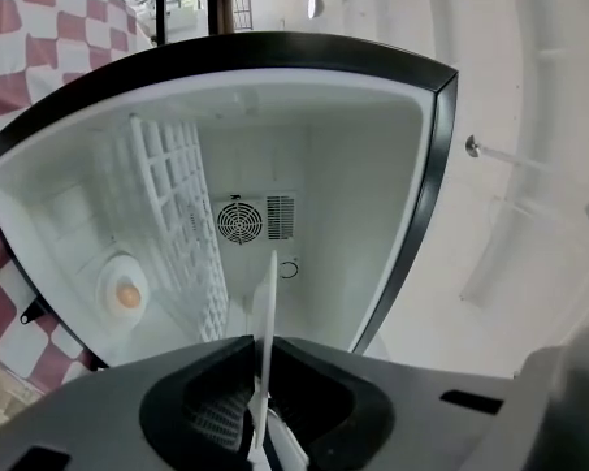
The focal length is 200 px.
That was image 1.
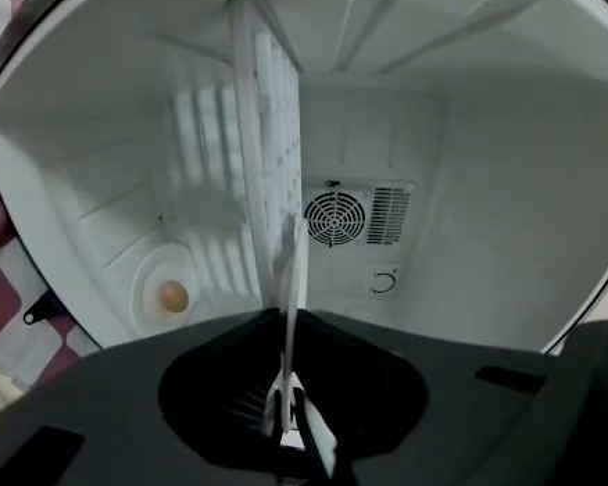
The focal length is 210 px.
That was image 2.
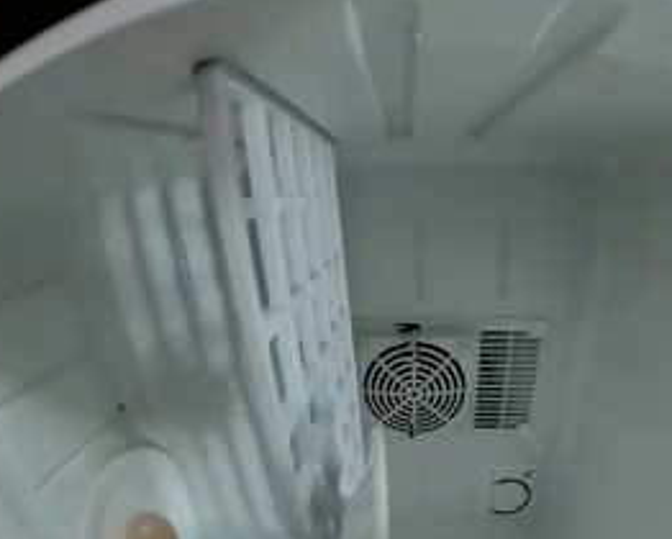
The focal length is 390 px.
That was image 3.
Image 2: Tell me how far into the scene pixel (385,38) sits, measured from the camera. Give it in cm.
6.9 centimeters
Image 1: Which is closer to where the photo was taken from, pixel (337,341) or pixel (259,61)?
pixel (259,61)
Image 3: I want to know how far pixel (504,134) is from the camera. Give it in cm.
19.8 centimeters
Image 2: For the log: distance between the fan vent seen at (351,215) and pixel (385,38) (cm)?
20.5 centimeters
